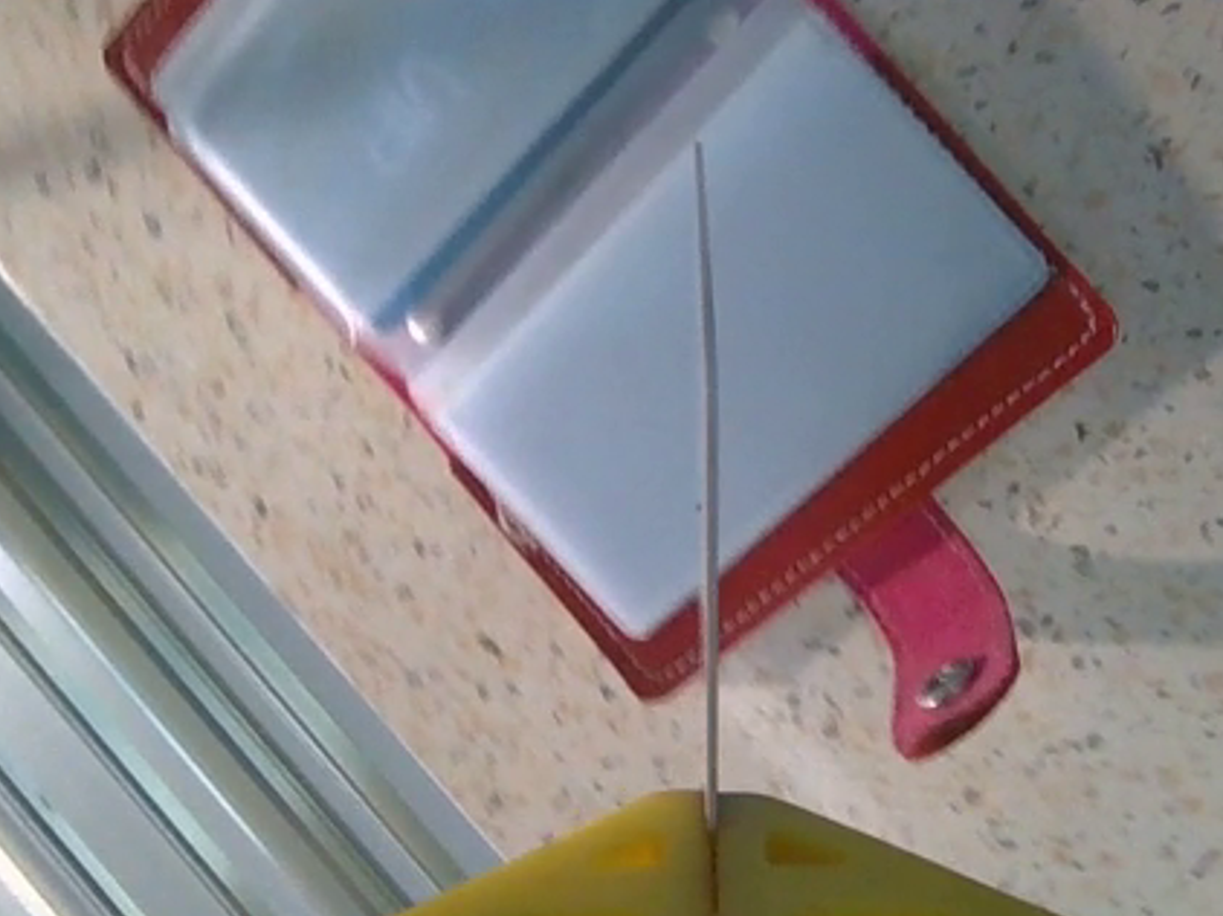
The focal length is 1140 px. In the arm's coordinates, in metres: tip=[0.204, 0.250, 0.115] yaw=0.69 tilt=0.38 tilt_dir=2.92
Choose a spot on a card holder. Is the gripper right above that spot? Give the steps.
Card holder: pixel (447, 44)
Going straight down, the gripper lands at: (854, 545)
Error right in the picture ≈ -0.067 m
Error up in the picture ≈ 0.082 m
Picture right, in the arm's axes = (cos(yaw), sin(yaw)) = (cos(0.69), sin(0.69)) = (0.771, 0.637)
Picture up, in the arm's axes = (-sin(yaw), cos(yaw)) = (-0.637, 0.771)
Move = error right * picture right + error up * picture up = -0.067 * (0.771, 0.637) + 0.082 * (-0.637, 0.771) = (-0.104, 0.021) m
New position = tip + move = (0.204, 0.250) + (-0.104, 0.021) = (0.100, 0.271) m
Length of the move = sqrt((-0.104)^2 + 0.021^2) = 0.106 m
Lined up (within 0.02 m)? 0.106 >= 0.02, so no
